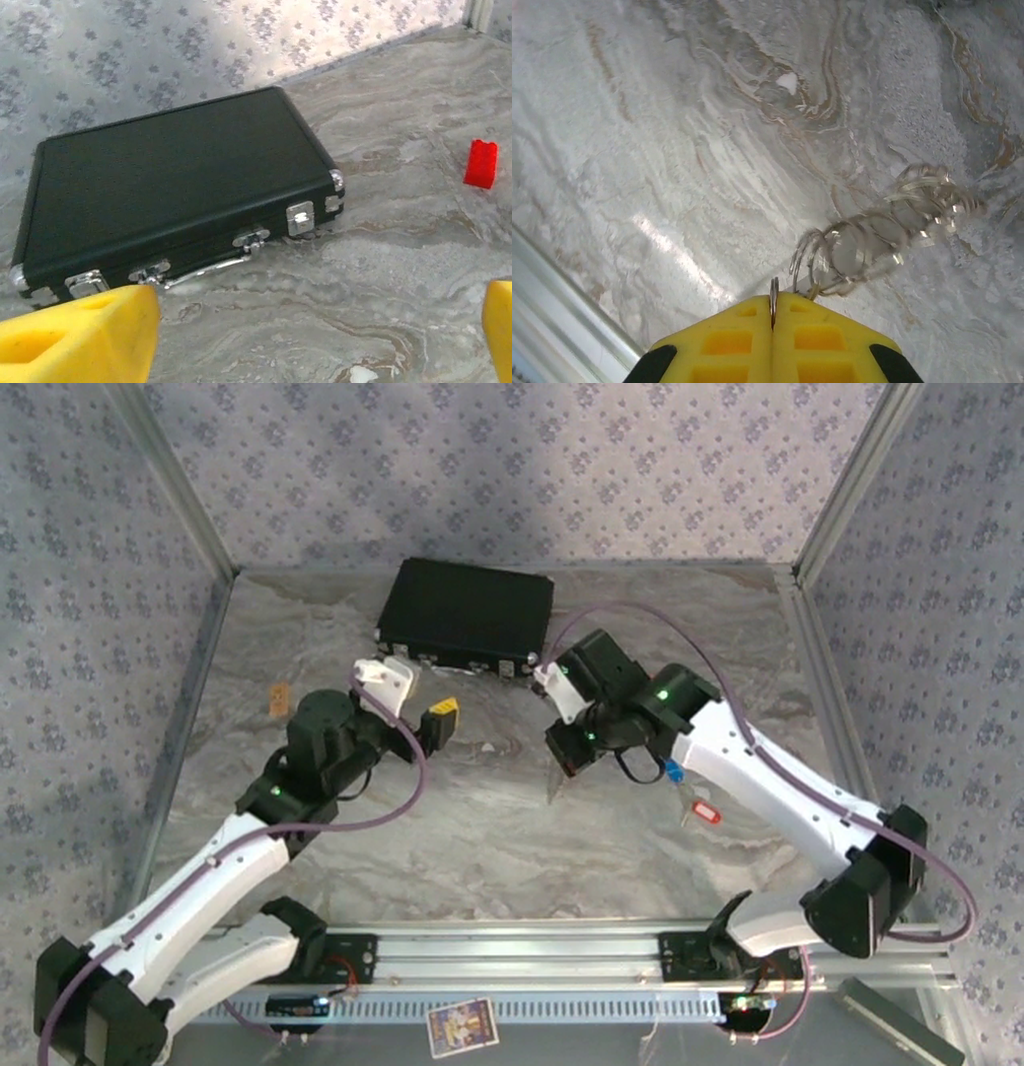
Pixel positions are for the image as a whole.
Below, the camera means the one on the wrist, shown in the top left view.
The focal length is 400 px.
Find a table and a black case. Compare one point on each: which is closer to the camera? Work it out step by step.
Table: at (511, 105), depth ≈ 58.5 cm
Black case: at (167, 176), depth ≈ 39.5 cm
Compare the depths: 39.5 < 58.5
Closer: black case
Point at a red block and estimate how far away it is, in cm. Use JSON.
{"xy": [481, 163], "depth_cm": 46.7}
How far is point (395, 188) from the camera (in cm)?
46.6
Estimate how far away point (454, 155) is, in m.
0.507
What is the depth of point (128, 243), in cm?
33.6
